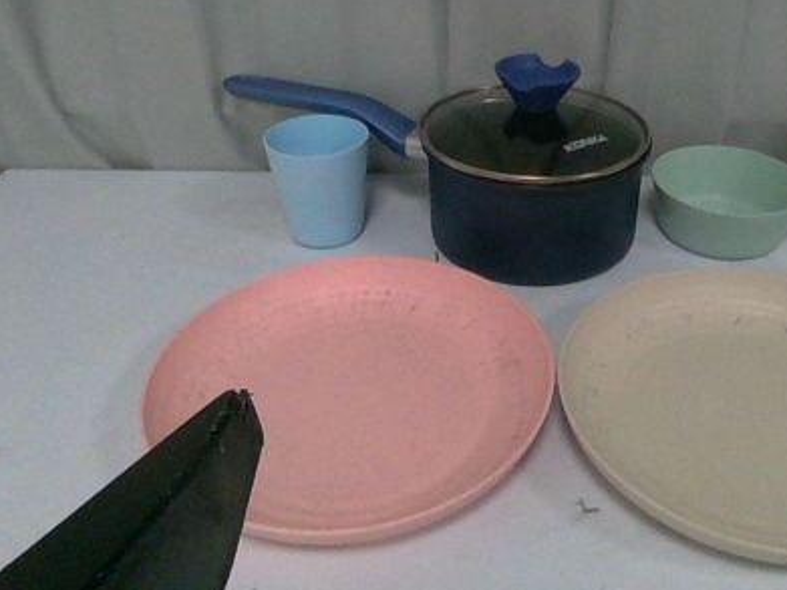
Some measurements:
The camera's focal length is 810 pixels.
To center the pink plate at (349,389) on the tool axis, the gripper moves 95 millimeters left and 251 millimeters down.
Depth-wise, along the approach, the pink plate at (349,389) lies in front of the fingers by 287 millimeters.
